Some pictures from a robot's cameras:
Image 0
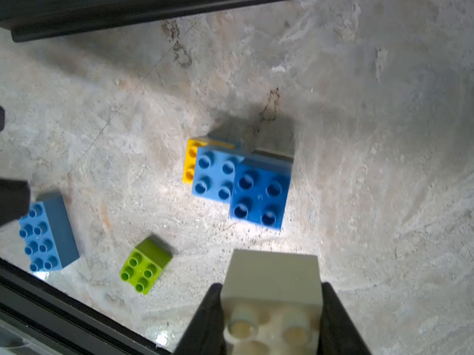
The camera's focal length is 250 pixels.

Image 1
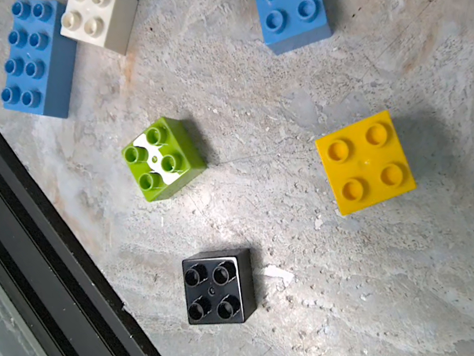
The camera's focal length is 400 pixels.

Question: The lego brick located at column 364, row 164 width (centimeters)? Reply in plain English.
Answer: About 3.1 centimeters.

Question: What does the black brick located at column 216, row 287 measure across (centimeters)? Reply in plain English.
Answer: Looks like 3.5 centimeters.

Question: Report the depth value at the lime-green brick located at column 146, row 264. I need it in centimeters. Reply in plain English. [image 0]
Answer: Somewhere near 22.6 centimeters.

